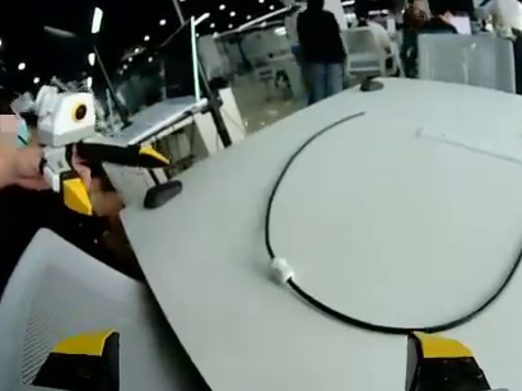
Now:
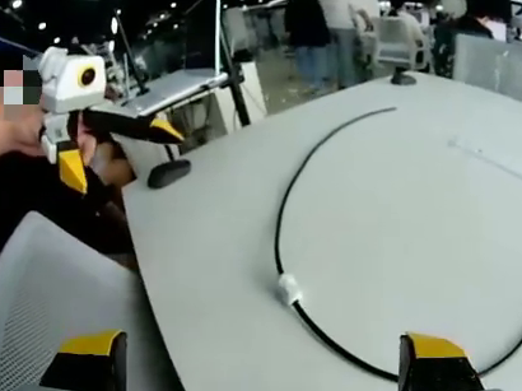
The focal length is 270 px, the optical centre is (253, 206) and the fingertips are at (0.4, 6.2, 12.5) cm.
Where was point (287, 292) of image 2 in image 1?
[280, 272]
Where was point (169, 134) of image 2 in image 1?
[158, 159]
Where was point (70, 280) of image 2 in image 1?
[84, 289]
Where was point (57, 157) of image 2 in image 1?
[61, 185]
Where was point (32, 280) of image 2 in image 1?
[47, 292]
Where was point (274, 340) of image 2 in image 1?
[274, 314]
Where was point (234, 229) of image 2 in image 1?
[228, 231]
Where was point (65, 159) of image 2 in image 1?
[69, 186]
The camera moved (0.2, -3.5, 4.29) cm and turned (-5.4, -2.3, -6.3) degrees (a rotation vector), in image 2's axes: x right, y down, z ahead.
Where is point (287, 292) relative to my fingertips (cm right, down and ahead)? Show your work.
Match in image 1: (280, 272)
Lens distortion: small
Without the rotation = (280, 272) rotated by (5.4, 2.3, 6.3) degrees = (284, 249)
Shift in y = 249 - 292 = -43 px
Pixels from centre = 249 - 206 = 43 px
Depth = (focal length * move down - pixels from centre * move ahead) / shift = (270 * (-3.5) - 43 * 4.29) / (-43) = (-945 - 184.47) / (-43) = -1129.47 / (-43) = 26.3 cm
Right of the camera ≈ 3.4 cm
Down from the camera ≈ 8.7 cm
Offset = (right, down, depth) - fingertips = (3.4, 8.7, 26.3) - (0.4, 6.2, 12.5) = (3.0, 2.5, 13.8) cm
Between the fingers? no
